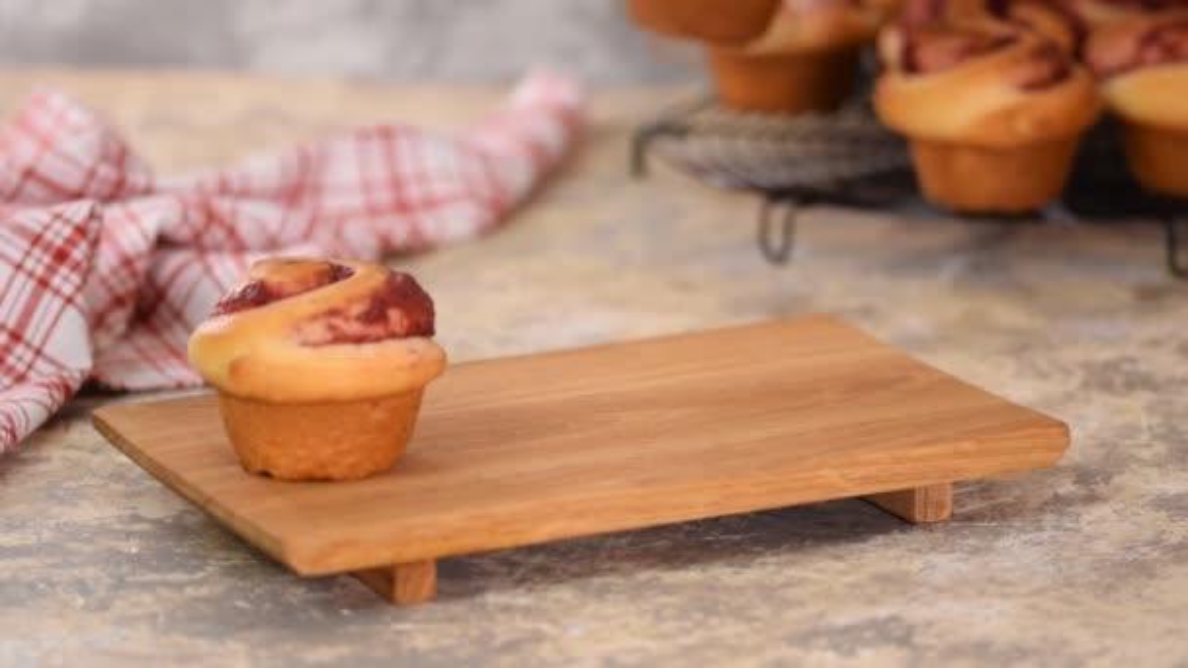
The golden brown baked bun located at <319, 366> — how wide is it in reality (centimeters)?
6.3 centimeters
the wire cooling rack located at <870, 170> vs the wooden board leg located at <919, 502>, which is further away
The wire cooling rack
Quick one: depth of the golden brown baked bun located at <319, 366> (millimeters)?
845 millimeters
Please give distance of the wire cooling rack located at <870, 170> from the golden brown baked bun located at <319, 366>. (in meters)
0.547 meters
